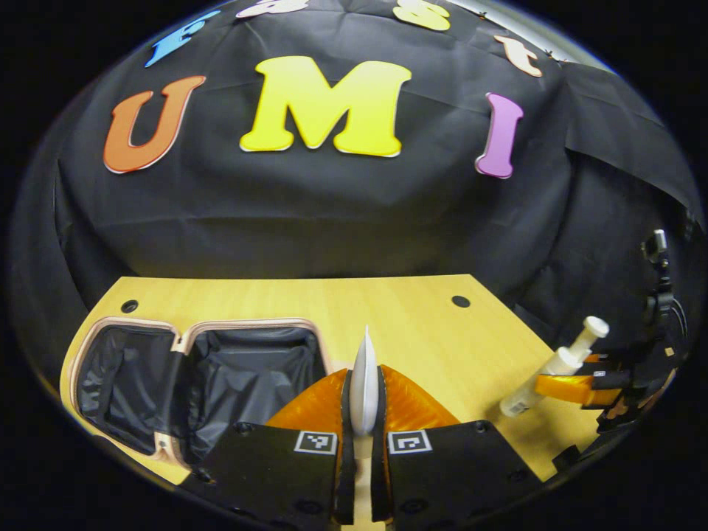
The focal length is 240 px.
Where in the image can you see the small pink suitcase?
(141, 328)

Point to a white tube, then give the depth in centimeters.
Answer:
(364, 384), 10.7 centimeters

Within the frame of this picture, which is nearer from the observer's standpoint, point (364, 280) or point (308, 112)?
point (308, 112)

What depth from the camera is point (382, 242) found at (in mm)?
561

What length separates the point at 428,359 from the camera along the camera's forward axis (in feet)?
1.231

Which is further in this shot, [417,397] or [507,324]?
[507,324]

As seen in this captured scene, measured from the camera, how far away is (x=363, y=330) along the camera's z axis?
0.435 metres

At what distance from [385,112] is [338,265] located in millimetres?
424

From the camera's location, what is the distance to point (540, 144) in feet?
1.551

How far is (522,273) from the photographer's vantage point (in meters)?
0.698

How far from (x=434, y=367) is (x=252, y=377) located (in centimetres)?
30.0

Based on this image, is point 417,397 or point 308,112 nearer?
point 417,397

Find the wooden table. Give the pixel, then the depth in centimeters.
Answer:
(414,324), 45.9 centimeters

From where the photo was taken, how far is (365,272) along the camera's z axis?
597 mm

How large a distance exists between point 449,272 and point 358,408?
628 millimetres

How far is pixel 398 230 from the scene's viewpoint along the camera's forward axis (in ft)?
1.803

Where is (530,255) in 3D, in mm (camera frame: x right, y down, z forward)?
(622, -43, 655)

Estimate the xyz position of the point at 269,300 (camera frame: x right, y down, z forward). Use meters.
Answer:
(-0.184, 0.085, 0.480)

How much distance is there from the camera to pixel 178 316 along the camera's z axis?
37.7 centimetres

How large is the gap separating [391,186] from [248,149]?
320mm
